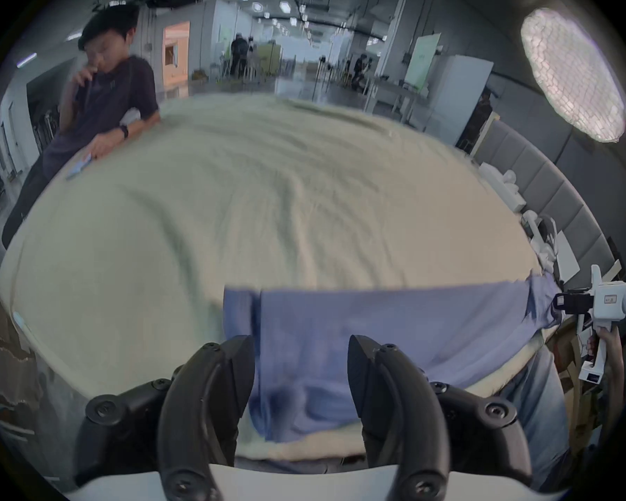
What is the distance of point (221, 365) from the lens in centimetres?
6.0

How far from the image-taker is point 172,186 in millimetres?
248

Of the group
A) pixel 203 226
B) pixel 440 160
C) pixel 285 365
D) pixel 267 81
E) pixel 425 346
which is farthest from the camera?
pixel 267 81

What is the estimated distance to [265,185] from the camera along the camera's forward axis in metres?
0.283

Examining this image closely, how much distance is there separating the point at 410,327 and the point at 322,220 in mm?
168

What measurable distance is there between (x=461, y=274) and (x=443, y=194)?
0.254 meters

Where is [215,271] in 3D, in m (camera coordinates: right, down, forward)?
(-0.100, 0.021, 0.186)

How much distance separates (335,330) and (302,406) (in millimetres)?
69

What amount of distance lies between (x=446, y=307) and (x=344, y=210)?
18.9 centimetres

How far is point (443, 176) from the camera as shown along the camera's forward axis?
0.507 m

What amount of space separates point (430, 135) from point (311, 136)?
3.544 m

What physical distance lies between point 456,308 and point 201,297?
0.947ft

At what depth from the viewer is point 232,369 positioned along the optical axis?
0.066 m

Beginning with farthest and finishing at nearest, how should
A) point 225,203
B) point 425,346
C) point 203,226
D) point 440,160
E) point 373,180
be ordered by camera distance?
point 440,160 > point 373,180 > point 225,203 > point 203,226 > point 425,346

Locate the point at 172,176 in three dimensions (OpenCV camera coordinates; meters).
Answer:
(-0.234, -0.125, 0.262)

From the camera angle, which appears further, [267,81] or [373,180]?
[267,81]

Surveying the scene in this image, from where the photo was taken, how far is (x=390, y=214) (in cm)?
30.6

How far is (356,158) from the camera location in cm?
40.6

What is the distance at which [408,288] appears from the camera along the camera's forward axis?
223 millimetres

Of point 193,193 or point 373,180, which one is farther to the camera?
point 373,180

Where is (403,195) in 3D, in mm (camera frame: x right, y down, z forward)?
(177, -106, 352)

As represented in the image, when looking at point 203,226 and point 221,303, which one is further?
point 203,226

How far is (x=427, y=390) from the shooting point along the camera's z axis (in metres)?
0.045
